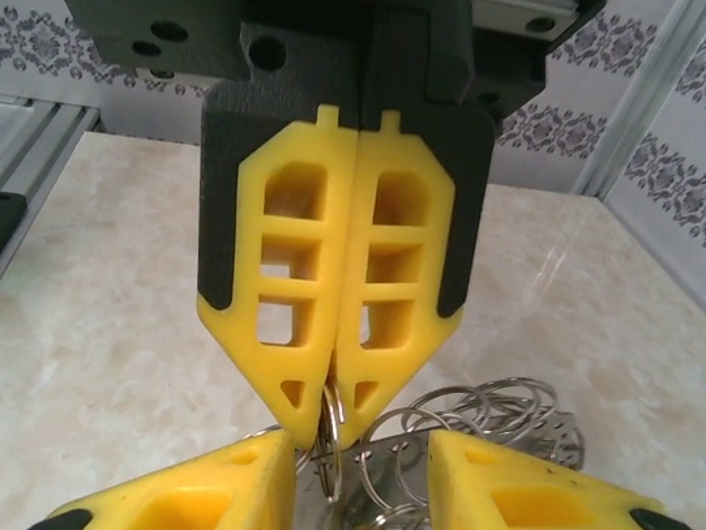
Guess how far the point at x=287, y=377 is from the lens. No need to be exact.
roughly 0.10 m
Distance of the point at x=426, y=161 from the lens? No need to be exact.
roughly 0.09 m
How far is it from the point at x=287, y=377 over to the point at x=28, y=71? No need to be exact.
roughly 0.67 m
